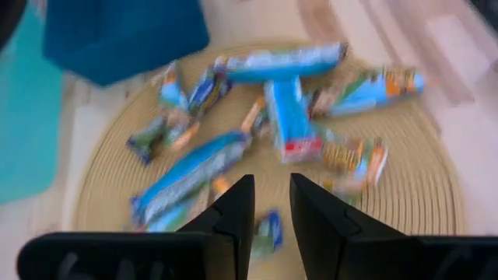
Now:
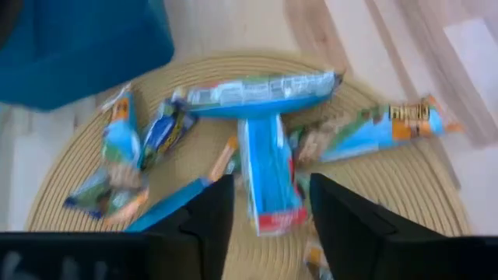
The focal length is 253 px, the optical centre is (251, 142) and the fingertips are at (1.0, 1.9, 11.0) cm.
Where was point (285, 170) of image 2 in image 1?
[303, 114]
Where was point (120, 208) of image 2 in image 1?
[174, 140]
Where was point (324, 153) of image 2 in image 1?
[333, 107]
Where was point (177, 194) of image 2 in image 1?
[216, 139]
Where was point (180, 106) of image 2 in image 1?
[220, 72]
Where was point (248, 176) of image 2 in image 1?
[275, 118]
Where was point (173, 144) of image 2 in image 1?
[212, 104]
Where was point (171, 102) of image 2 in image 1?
[213, 69]
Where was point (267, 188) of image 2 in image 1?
[291, 124]
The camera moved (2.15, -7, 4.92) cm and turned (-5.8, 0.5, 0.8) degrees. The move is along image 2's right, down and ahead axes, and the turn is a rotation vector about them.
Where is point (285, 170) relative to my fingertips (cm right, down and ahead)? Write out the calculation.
Same point in image 1: (303, 114)
Lens distortion: small
Corrected for the turn = (303, 114) rotated by (5.8, -0.5, -0.8) degrees = (301, 87)
Shift in y = 87 - 170 = -83 px
Pixels from centre = 87 - 142 = -55 px
Depth = (focal length · move down - pixels from centre · move ahead) / shift = (253 · (-7) - (-55) · 4.92) / (-83) = (-1771 - (-270.6)) / (-83) = -1500.4 / (-83) = 18.1 cm
Right of the camera = (x - centre x) · depth / focal length = (285 - 251) · 18.1 / 253 = 2.4 cm
Down from the camera = (y - centre y) · depth / focal length = (170 - 142) · 18.1 / 253 = 2.0 cm
From the fingertips = (right, down, depth) - fingertips = (2.4, 2.0, 18.1) - (1.0, 1.9, 11.0) = (1.4, 0.1, 7.1) cm
Would closing now pinch that exact spot? no
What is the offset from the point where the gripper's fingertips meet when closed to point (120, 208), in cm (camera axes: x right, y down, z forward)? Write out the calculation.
Same point in image 1: (174, 140)
Lens distortion: small
Corrected for the turn = (174, 140) rotated by (5.8, -0.5, -0.8) degrees = (171, 115)
Shift in y = 115 - 208 = -93 px
Pixels from centre = 115 - 142 = -27 px
Depth = (focal length · move down - pixels from centre · move ahead) / shift = (253 · (-7) - (-27) · 4.92) / (-93) = (-1771 - (-132.84)) / (-93) = -1638.16 / (-93) = 17.6 cm
Right of the camera = (x - centre x) · depth / focal length = (120 - 251) · 17.6 / 253 = -9.1 cm
Down from the camera = (y - centre y) · depth / focal length = (208 - 142) · 17.6 / 253 = 4.6 cm
From the fingertips = (right, down, depth) - fingertips = (-9.1, 4.6, 17.6) - (1.0, 1.9, 11.0) = (-10.1, 2.7, 6.6) cm
Would closing now pinch that exact spot? no
